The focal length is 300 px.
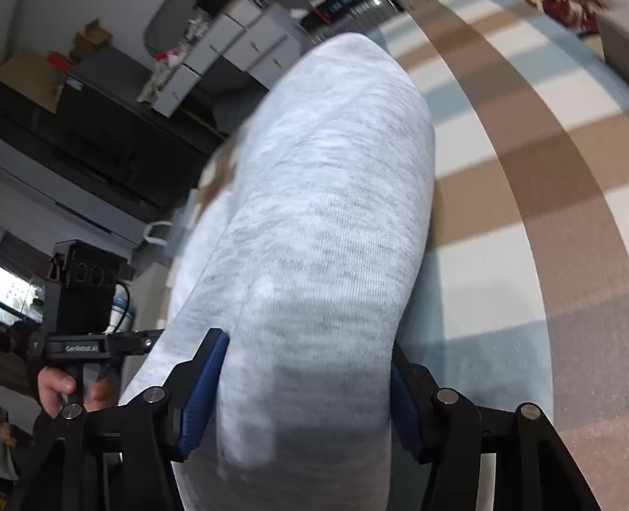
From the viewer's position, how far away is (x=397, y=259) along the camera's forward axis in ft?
0.408

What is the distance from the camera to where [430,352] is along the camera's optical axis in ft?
0.530

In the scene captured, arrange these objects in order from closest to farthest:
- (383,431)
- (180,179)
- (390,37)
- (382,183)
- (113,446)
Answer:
(113,446), (383,431), (382,183), (390,37), (180,179)

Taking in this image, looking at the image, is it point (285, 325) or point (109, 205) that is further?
point (109, 205)

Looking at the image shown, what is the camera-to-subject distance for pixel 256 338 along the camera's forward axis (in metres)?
0.106

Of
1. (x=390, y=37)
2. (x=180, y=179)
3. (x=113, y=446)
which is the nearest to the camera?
(x=113, y=446)

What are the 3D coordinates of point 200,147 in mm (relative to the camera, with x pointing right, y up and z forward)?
(-695, 661, 1661)

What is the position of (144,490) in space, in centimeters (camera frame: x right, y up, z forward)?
(-3.5, -5.0, 4.1)

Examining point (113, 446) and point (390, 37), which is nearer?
point (113, 446)

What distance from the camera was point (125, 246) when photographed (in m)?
2.351

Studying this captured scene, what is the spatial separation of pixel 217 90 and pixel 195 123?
0.253m

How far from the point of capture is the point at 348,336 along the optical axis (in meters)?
0.104

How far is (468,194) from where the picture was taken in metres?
0.187

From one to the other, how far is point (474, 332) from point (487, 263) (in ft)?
0.140

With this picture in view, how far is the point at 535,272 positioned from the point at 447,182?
9.7cm

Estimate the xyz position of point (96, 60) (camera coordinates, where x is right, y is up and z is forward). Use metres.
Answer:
(-1.361, 1.239, 1.202)

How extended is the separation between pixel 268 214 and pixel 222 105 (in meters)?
1.792

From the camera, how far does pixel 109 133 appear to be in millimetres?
1500

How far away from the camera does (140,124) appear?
147.3 cm

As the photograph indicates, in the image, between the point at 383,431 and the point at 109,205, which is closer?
the point at 383,431

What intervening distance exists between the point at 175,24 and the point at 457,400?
6.495 feet

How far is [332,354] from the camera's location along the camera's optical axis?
0.101 meters

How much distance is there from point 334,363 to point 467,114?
23.2 centimetres
